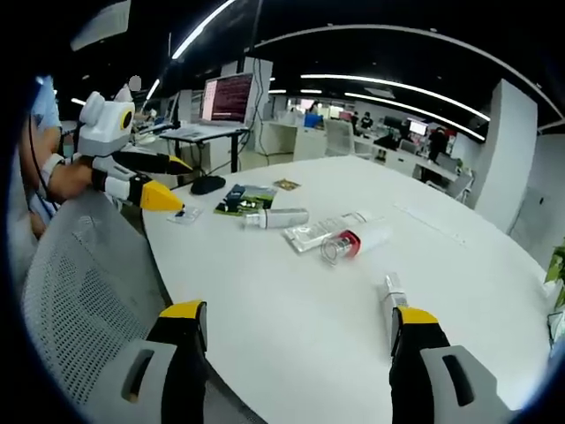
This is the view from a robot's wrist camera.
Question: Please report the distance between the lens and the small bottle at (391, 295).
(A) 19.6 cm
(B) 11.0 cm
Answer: A

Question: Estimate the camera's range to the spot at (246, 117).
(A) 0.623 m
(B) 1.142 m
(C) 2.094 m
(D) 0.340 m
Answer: A

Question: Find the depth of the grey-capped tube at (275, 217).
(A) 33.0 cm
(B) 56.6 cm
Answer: A

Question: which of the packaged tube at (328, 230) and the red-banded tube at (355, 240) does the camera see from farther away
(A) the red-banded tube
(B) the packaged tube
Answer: B

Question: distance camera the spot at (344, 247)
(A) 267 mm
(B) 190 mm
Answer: A

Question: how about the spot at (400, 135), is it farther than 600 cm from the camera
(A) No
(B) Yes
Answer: A

